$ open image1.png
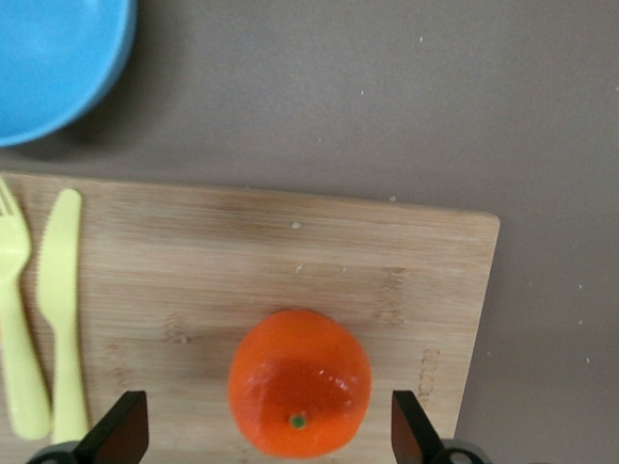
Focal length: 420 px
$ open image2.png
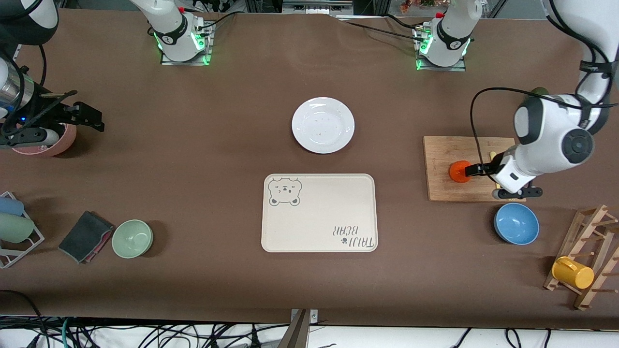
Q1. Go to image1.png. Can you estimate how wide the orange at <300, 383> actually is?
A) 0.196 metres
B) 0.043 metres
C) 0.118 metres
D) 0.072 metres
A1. D

